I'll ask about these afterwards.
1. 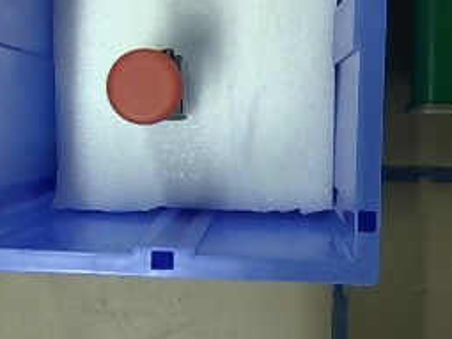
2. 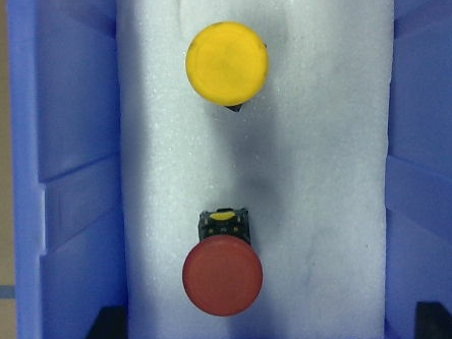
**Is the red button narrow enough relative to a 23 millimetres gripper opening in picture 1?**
No

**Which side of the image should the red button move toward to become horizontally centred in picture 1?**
Right

